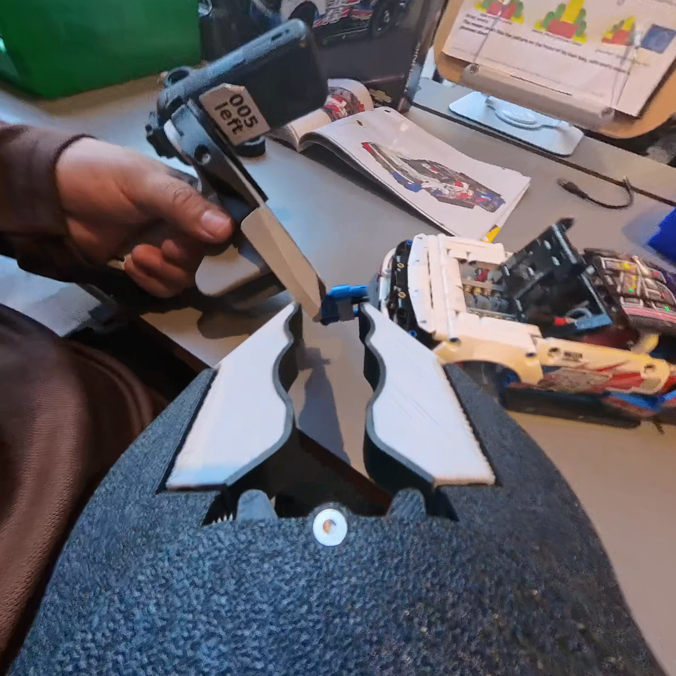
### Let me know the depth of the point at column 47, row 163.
0.162 m

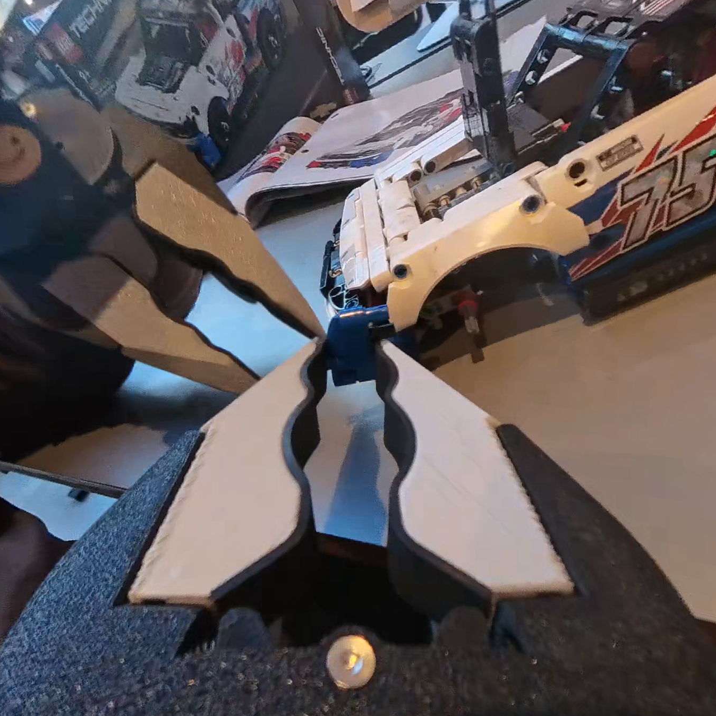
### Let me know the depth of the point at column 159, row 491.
0.078 m

